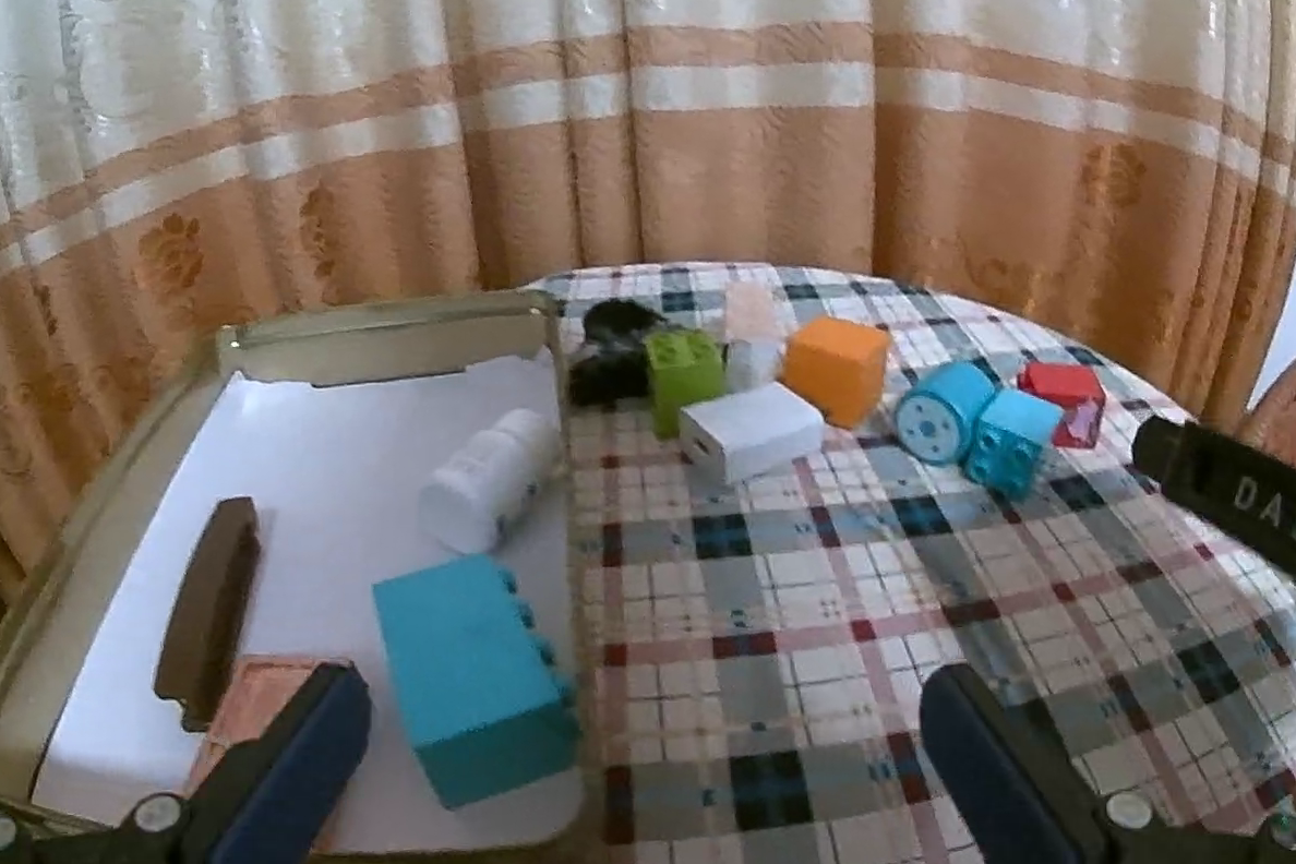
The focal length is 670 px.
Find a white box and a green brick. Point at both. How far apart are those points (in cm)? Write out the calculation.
White box: at (750, 438), depth: about 27.0 cm
Green brick: at (684, 379), depth: about 29.3 cm
Offset across the image: about 3.7 cm
Depth offset = 29.3 - 27.0 = 2.3 cm
Straight-line distance = sqrt(offset across the image^2 + depth offset^2) = sqrt(3.7^2 + 2.3^2) = 4.4 cm
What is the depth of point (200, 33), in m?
0.419
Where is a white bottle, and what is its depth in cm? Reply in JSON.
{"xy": [487, 477], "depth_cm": 22.6}
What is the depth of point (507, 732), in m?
0.150
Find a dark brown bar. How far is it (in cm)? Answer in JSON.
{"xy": [208, 607], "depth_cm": 18.4}
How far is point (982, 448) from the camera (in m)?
0.256
